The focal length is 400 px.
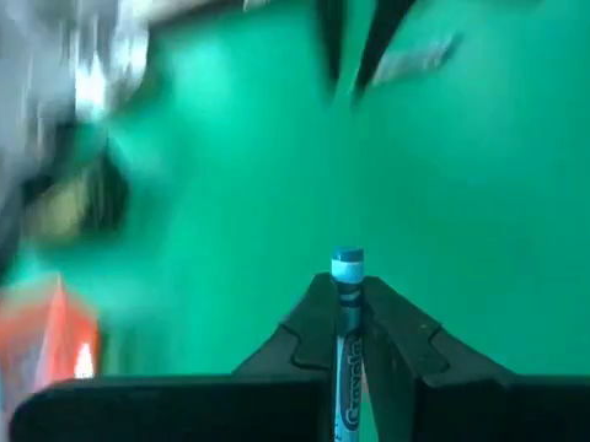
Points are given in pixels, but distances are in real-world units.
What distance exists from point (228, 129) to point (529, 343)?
0.35m

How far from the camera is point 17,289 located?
46.0 centimetres

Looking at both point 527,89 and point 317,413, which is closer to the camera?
point 317,413

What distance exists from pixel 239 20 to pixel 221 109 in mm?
170

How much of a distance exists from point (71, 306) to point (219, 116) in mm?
251

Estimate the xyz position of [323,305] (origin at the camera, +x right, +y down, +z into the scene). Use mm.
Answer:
(6, 18, 84)

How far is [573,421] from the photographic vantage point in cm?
3.4

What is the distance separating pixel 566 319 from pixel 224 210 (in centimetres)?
29.0

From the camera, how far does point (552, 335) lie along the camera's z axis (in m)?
0.23

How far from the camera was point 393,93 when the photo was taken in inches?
14.70

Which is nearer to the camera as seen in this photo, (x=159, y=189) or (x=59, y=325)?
(x=59, y=325)

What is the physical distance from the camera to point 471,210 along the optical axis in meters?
0.29

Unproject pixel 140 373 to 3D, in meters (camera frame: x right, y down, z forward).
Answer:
(-0.129, 0.129, 0.337)

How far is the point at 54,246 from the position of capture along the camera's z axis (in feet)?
1.54

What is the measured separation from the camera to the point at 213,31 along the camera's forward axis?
567mm

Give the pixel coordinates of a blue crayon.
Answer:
[346,322]

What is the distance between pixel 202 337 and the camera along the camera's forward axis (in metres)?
0.33

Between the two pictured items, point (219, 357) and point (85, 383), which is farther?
point (219, 357)
